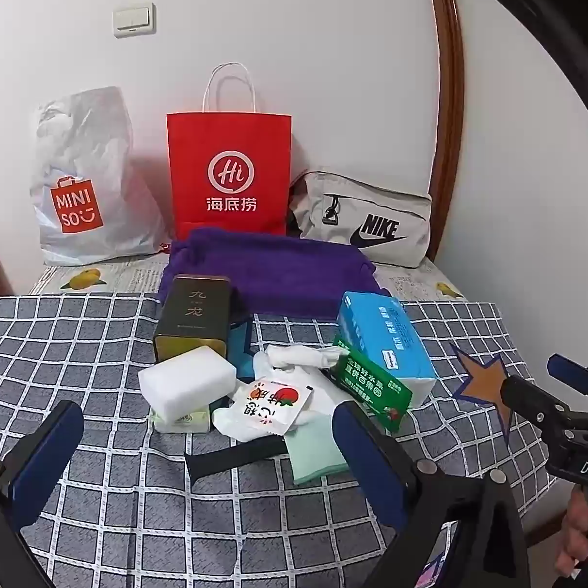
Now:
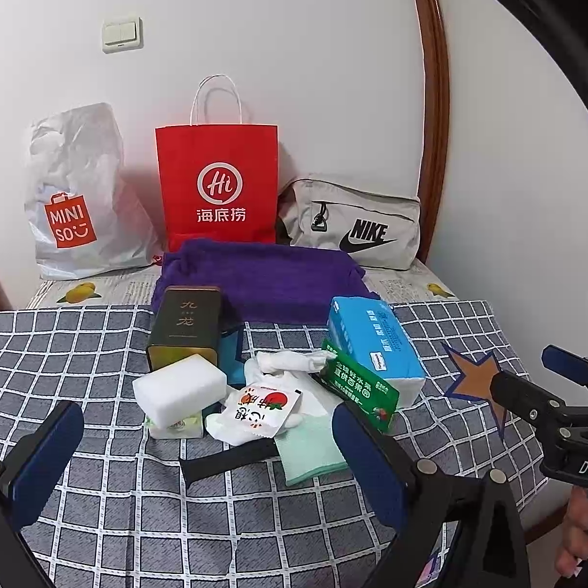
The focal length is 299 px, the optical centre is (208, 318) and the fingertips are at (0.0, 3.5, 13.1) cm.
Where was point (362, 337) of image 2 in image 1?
[374, 334]
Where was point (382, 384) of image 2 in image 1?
[395, 383]
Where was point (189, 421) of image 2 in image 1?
[196, 416]
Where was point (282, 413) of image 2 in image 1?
[293, 409]
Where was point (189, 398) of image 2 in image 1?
[197, 391]
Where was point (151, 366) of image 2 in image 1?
[158, 357]
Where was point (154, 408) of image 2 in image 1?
[160, 401]
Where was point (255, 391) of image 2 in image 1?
[265, 386]
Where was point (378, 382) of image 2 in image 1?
[390, 380]
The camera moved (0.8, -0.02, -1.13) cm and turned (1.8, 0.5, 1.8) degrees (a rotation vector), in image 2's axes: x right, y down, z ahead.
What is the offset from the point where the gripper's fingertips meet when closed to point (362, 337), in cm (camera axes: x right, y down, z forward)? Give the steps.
In image 1: (374, 334)
Lens distortion: too large to triangulate
Estimated depth: about 32.2 cm
Right of the camera: about 18.3 cm
Down from the camera: about 2.3 cm
Offset = (right, down, depth) - fingertips = (18.3, 2.3, 32.2) - (0.0, 3.5, 13.1) = (18.3, -1.2, 19.1) cm
If I closed now, would that point be between the fingertips? no
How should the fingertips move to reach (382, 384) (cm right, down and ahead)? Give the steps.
In image 1: (395, 383)
Lens distortion: too large to triangulate
Estimated depth: about 24.4 cm
Right of the camera: about 16.5 cm
Down from the camera: about 6.2 cm
Offset = (right, down, depth) - fingertips = (16.5, 6.2, 24.4) - (0.0, 3.5, 13.1) = (16.5, 2.7, 11.3) cm
If I closed now, would that point be between the fingertips? no
